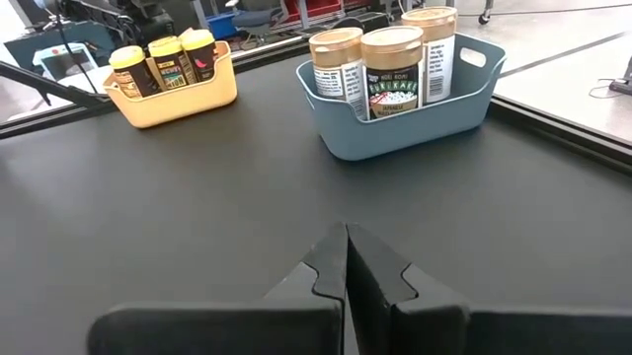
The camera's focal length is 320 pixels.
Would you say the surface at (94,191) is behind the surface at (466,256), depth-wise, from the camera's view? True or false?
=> true
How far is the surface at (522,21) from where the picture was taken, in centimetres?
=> 344.1 centimeters
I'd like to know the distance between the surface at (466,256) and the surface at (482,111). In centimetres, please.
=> 18.1 centimeters
